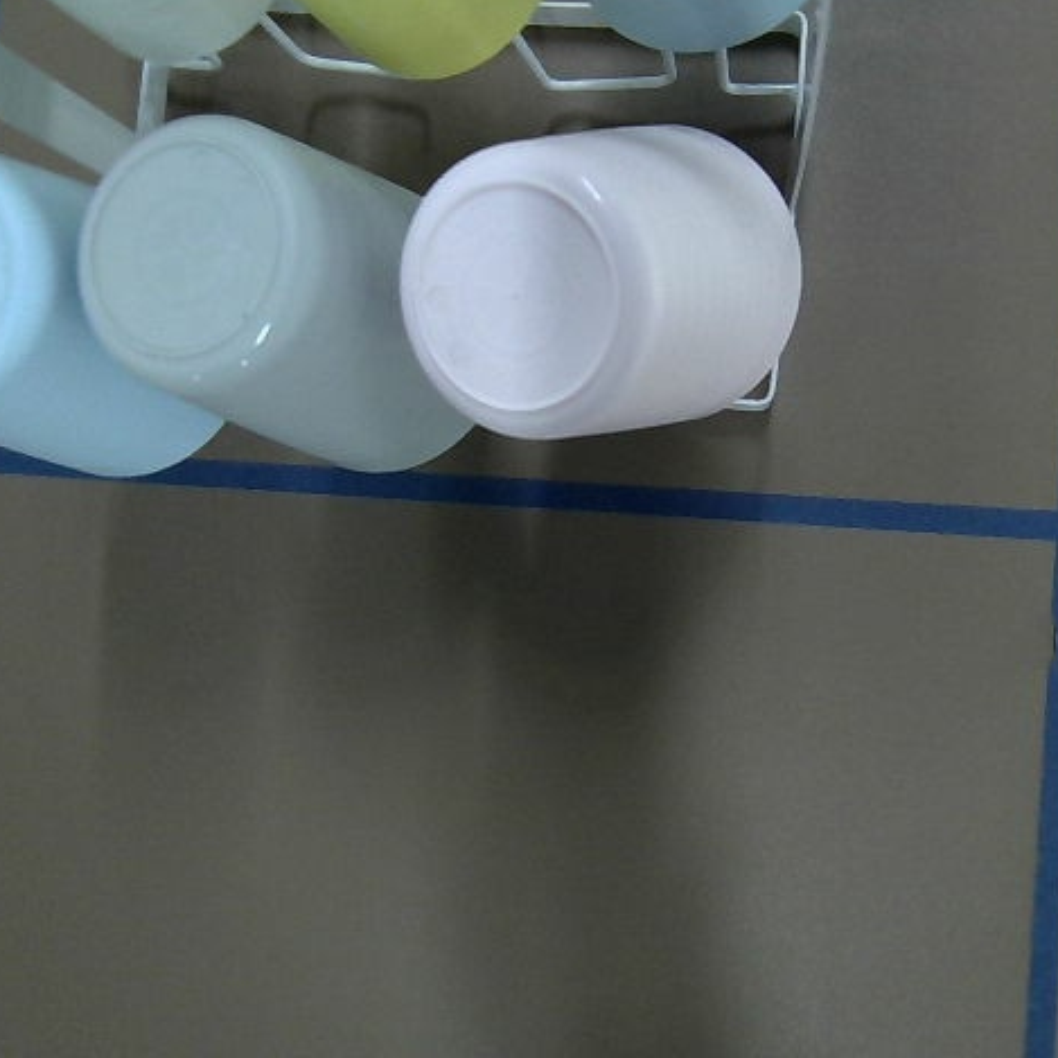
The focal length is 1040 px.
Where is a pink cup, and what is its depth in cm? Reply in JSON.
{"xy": [596, 280], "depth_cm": 19.6}
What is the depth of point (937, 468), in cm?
34.8
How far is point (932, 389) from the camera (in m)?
0.349
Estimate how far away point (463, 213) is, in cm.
20.0
